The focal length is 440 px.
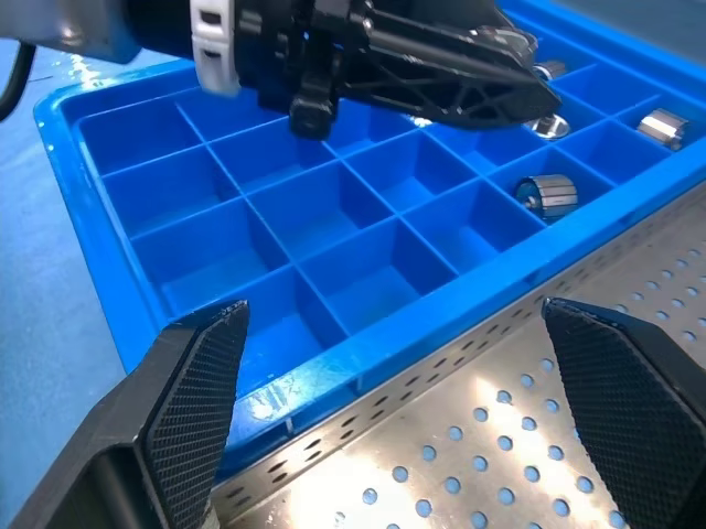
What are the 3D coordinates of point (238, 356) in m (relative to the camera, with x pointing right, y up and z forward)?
(-0.024, -0.020, 0.096)

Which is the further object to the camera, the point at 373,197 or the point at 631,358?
the point at 373,197

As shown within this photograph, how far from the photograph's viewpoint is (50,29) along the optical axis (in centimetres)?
11.8

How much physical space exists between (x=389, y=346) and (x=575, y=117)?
0.228m

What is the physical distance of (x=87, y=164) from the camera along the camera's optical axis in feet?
0.691

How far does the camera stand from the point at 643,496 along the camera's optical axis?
0.069 m

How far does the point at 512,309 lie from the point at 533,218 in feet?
0.176

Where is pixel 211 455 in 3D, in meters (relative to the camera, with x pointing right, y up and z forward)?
(-0.024, -0.034, 0.077)

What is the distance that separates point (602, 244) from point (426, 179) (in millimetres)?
110

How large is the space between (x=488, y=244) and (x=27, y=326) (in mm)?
249

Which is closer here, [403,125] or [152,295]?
[152,295]

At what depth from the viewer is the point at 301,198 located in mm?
244

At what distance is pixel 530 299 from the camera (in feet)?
0.633

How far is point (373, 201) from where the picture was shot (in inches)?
8.94

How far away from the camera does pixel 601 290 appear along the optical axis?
237 mm

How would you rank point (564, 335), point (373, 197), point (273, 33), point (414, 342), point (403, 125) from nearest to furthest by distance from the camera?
point (564, 335) < point (273, 33) < point (414, 342) < point (373, 197) < point (403, 125)

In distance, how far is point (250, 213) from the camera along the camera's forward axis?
8.62 inches

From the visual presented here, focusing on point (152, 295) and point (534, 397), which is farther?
point (534, 397)

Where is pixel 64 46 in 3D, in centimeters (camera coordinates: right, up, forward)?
(-8.0, 6.2, 12.3)

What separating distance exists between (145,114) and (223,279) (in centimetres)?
11.7

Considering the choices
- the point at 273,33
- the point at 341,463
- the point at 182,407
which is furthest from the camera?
the point at 341,463

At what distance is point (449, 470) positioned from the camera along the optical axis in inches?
7.09

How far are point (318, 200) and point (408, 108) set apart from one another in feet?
0.389
